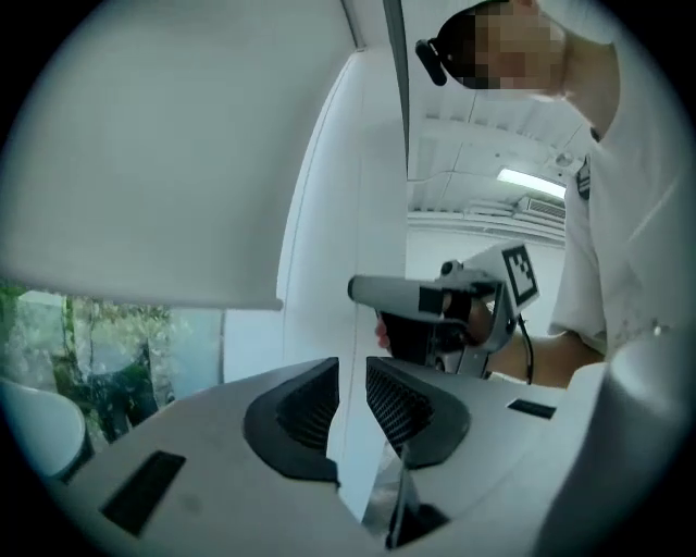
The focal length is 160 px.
measured depth of the spot at pixel (x=275, y=229) - 242 mm
greater camera distance (the spot at pixel (x=439, y=172), the spot at pixel (x=426, y=346)) - The spot at pixel (x=439, y=172)
distance from the spot at pixel (x=309, y=259) to the spot at pixel (x=426, y=346) - 222 mm
depth of the spot at pixel (x=415, y=305) - 122 mm
the spot at pixel (x=420, y=136) observed depth - 1117 mm
the spot at pixel (x=309, y=259) range from camera - 280 mm
